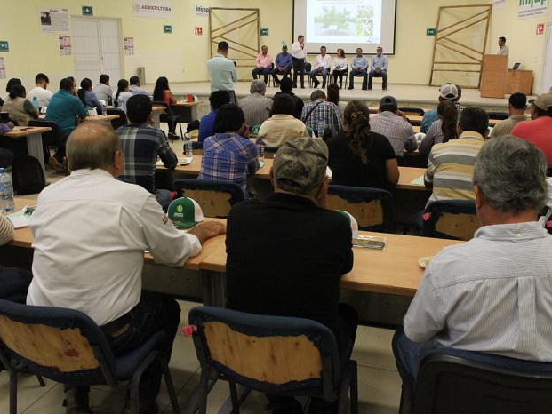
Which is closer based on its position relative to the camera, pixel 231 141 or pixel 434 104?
pixel 231 141

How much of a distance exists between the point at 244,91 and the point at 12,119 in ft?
20.7

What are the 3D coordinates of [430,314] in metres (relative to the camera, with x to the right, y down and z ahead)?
(0.42, 0.30, 1.38)

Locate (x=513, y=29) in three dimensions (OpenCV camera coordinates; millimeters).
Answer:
(5663, -4232, 11961)

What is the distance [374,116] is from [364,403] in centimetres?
291

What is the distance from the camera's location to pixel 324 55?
41.5ft

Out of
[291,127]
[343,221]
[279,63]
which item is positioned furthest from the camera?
[279,63]

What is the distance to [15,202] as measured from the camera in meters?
2.88

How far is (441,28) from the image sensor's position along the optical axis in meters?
13.7

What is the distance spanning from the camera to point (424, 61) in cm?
1405

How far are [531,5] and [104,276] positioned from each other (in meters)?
12.1

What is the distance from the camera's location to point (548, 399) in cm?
119

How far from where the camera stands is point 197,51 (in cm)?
1461

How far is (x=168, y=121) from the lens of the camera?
29.8 feet

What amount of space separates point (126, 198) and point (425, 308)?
1.07 metres

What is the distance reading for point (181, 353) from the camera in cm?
264

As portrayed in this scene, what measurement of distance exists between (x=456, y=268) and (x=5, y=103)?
685cm

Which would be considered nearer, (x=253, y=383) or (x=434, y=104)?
(x=253, y=383)

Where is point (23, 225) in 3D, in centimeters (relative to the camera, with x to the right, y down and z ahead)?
(-123, 9, 246)

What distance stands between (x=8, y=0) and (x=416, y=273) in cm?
1058

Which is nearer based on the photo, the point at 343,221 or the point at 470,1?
the point at 343,221

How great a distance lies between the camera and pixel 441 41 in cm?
1376

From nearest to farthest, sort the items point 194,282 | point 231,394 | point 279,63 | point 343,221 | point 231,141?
point 343,221
point 231,394
point 194,282
point 231,141
point 279,63
